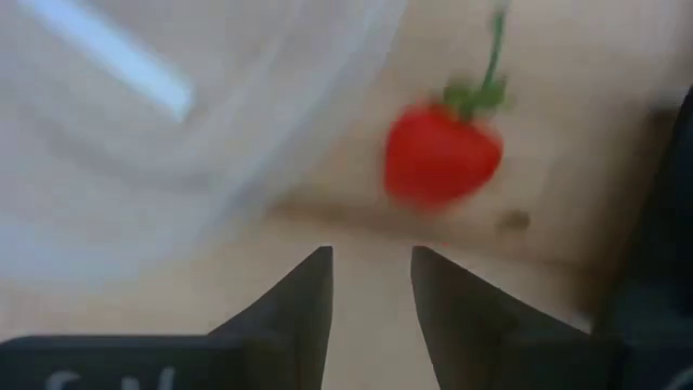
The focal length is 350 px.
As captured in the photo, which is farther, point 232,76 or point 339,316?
point 339,316

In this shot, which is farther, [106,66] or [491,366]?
[106,66]

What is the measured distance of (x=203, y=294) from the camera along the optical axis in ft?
0.49

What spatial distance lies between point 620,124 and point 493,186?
0.06 meters

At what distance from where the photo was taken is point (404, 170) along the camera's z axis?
0.433ft

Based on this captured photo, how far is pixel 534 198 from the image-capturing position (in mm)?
151

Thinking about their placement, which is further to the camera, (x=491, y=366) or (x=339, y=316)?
(x=339, y=316)

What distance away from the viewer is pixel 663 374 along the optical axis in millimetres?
35

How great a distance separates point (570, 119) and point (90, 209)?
7.90 inches

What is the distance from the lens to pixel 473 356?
0.07m

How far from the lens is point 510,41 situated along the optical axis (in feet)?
0.45

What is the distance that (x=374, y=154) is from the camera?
143 mm

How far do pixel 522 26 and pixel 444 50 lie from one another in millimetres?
32

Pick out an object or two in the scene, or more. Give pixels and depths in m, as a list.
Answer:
- green stem (493,63): 0.139 m

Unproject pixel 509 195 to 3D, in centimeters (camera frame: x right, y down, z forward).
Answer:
(7.1, 0.0, 15.0)

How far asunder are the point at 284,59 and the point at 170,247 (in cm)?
9.0

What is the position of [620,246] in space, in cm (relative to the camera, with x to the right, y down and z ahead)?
(12.6, 2.3, 15.7)

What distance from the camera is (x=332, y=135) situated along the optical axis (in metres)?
0.14
